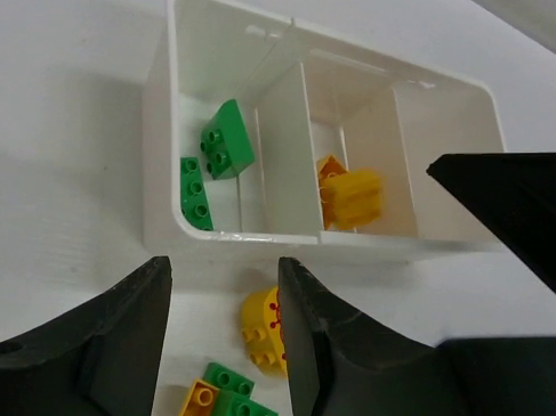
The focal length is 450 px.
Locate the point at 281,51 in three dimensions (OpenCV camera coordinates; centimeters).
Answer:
(0.2, -10.3, 29.7)

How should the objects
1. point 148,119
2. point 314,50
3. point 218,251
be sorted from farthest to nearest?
point 314,50, point 148,119, point 218,251

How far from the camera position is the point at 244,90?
0.333 meters

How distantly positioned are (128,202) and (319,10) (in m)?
0.280

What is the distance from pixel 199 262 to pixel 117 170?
8.1 cm

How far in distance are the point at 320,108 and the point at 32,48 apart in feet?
0.703

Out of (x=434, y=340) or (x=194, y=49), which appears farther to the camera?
(x=434, y=340)

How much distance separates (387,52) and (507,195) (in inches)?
5.87

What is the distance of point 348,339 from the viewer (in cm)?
7.9

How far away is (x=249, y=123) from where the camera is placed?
350mm

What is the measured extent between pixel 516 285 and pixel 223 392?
373 millimetres

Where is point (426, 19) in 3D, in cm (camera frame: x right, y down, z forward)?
(17.4, -22.1, 54.0)

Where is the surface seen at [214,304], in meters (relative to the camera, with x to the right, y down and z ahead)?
(-0.043, 0.065, 0.294)

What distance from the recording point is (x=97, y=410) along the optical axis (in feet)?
0.236

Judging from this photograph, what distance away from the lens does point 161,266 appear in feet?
0.430

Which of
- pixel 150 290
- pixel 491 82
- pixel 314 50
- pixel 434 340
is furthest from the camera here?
pixel 491 82

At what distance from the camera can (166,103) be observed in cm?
22.6

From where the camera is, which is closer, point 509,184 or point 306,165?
point 509,184

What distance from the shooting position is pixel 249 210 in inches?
12.87

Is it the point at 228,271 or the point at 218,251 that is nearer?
the point at 218,251

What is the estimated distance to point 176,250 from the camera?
0.813ft

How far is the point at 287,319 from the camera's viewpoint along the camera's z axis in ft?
0.418

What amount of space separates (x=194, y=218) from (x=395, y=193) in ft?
0.495
